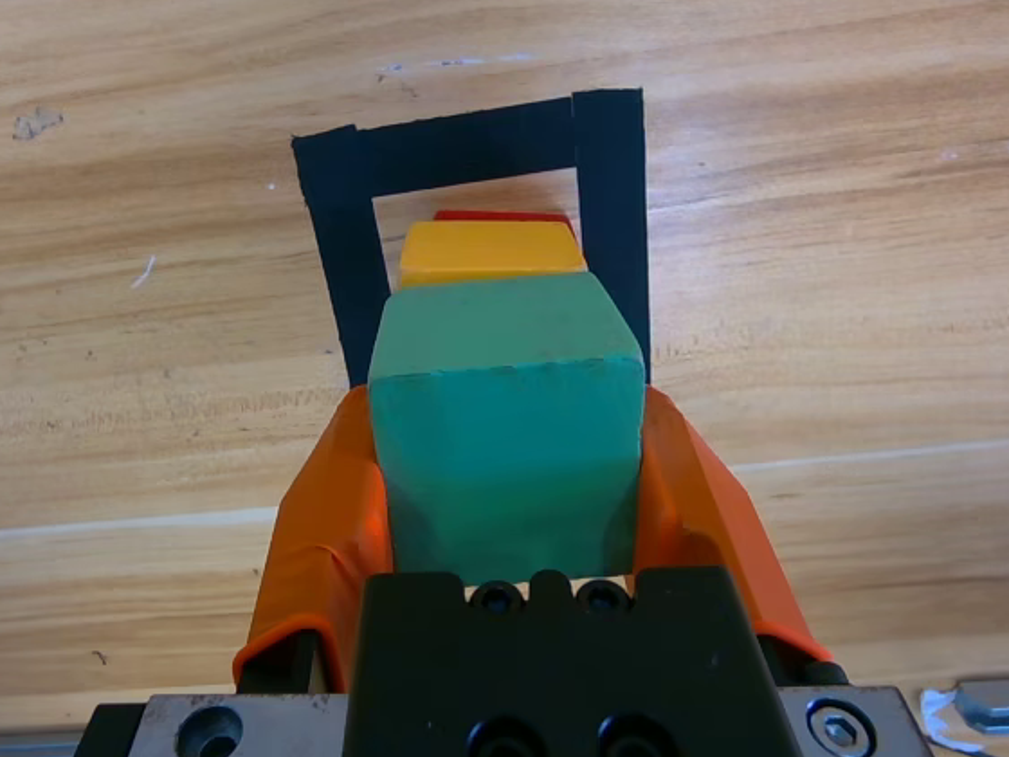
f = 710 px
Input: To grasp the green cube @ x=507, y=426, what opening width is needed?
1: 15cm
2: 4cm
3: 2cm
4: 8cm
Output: 2
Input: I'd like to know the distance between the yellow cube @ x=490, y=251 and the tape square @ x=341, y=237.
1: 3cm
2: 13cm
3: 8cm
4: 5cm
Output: 3
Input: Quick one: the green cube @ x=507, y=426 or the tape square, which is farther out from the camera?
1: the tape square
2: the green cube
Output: 1
